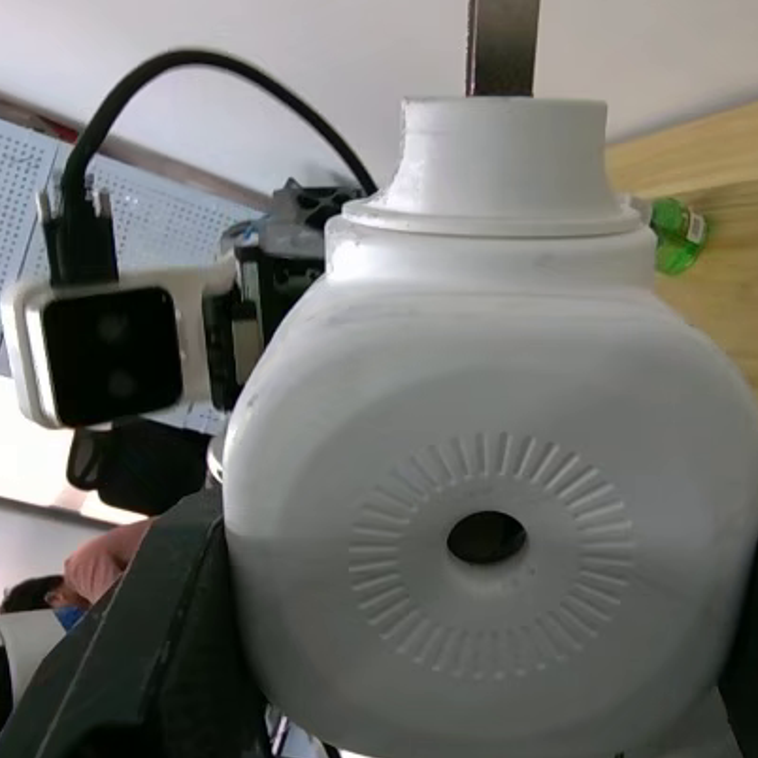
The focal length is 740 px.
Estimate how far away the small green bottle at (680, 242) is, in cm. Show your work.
True span ≈ 4.7 cm
Endpoints: (663, 199), (690, 267)
Apparent span = √((690 − 663)² + (267 − 199)²) = 73 px
Distance from the camera = focal length × true span / apparent span = 740 × 4.7 / 73 = 47.6 cm
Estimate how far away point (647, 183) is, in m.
0.538
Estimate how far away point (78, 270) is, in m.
0.212
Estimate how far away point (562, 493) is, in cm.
7.3
